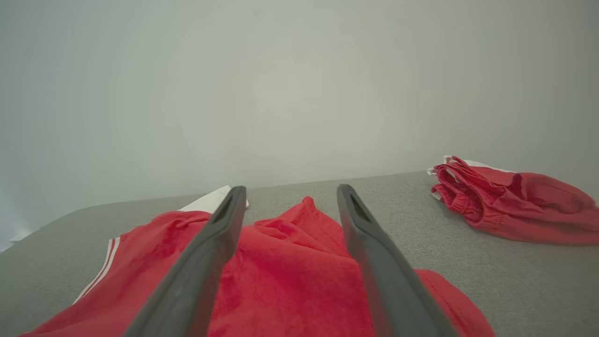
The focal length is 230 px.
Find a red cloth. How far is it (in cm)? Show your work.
Position in the image: (522, 206)
Endpoints: (509, 238), (523, 172)
Span in pixels = √((523 - 509)² + (238 - 172)²) = 67 px
Real span ≈ 7.5 cm
Depth = focal length × real span / span in pixels = 230 × 7.5 / 67 = 25.7 cm
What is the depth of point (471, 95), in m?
0.511
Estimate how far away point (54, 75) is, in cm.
61.1
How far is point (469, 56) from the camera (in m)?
0.484
